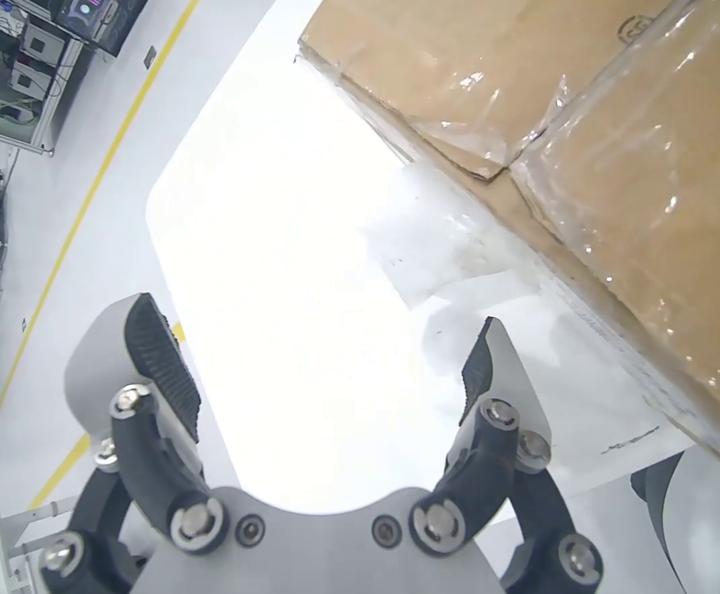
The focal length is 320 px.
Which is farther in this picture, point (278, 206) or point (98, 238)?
point (98, 238)

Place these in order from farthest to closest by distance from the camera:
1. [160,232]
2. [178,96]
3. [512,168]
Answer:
[178,96] > [160,232] > [512,168]

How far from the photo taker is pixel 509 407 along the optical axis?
0.09m

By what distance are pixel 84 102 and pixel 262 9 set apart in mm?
1930

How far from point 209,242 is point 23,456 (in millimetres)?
3829

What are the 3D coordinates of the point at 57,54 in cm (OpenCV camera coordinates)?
(-226.1, -184.5, 202.4)

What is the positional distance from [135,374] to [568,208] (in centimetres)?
12.1

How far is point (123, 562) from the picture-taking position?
2.48 inches

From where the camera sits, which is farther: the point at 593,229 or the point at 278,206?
the point at 278,206

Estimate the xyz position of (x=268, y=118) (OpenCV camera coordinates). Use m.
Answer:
(-0.111, -0.219, 0.383)

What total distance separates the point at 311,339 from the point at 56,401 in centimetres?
294.4

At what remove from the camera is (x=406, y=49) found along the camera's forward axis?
0.12m

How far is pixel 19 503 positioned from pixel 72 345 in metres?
2.07

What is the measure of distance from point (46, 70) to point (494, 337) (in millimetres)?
3575

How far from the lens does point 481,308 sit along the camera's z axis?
260 mm

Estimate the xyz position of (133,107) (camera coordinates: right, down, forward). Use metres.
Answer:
(-1.381, -1.172, 1.788)

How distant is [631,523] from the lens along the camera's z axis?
651mm

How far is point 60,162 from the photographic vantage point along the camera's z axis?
2348 mm

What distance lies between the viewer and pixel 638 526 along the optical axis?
2.116 feet

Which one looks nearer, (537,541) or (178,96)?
(537,541)

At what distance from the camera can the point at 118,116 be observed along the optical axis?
6.167 feet

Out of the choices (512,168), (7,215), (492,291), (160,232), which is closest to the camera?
(512,168)

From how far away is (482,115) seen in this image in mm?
103
